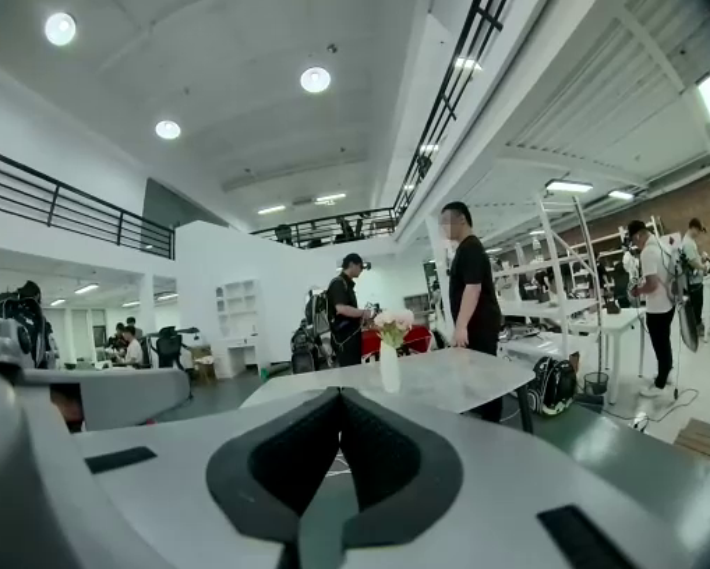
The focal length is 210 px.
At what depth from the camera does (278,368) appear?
376.4cm

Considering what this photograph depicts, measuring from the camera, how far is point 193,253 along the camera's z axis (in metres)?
4.157

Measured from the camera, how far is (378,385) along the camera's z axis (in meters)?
0.889

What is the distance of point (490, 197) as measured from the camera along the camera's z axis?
360.9cm

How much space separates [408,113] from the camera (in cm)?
399.7

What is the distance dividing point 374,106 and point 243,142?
3.794 m

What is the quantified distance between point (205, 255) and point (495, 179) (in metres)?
5.962

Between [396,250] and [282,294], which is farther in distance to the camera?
[396,250]

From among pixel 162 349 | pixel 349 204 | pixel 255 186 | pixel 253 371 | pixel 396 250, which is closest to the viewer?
pixel 162 349

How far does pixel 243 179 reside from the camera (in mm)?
6371

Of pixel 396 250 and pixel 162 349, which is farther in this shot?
pixel 396 250

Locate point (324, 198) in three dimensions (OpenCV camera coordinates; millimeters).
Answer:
(-1240, -3554, 8253)

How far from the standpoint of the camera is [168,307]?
5458 mm

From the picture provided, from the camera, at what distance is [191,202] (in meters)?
5.507

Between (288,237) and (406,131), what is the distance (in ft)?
14.348

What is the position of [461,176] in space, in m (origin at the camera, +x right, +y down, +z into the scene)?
(1.312, -1.322, 2.290)

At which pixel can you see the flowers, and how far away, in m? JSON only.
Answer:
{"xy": [392, 329], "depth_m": 0.774}

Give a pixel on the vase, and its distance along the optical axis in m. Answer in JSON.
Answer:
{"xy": [389, 367], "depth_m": 0.782}

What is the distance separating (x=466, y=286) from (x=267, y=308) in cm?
383.9
